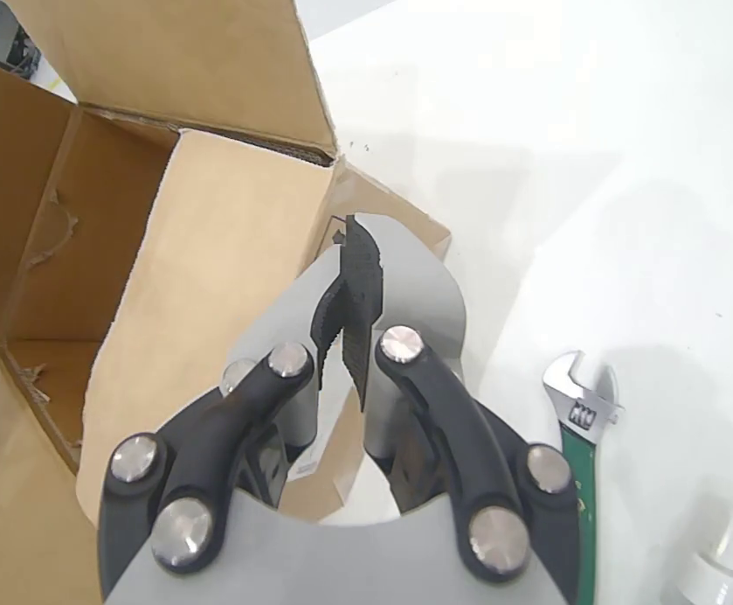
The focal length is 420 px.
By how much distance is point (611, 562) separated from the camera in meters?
0.24

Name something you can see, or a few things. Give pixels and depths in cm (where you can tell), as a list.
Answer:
- clear plastic spray bottle (713, 580)
- adjustable wrench (583, 449): 24.7 cm

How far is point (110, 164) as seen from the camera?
36.1 centimetres

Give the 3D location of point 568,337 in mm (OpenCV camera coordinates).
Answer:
(123, 21, 263)

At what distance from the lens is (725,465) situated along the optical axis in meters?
0.21

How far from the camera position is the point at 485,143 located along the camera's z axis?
306 millimetres

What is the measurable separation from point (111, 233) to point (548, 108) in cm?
40.1

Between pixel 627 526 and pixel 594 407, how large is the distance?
0.06 meters

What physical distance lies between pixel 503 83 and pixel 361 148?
0.14m

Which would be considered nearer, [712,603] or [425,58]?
[712,603]

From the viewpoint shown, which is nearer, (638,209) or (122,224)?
(638,209)

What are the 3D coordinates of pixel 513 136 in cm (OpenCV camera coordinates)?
(10.6, -12.1, 29.4)

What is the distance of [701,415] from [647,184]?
132 millimetres

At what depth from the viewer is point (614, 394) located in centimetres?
24.3

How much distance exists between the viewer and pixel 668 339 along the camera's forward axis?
23.2 cm

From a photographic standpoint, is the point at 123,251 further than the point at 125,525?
Yes

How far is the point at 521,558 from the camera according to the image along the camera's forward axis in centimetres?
5.9

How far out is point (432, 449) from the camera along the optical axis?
78 millimetres
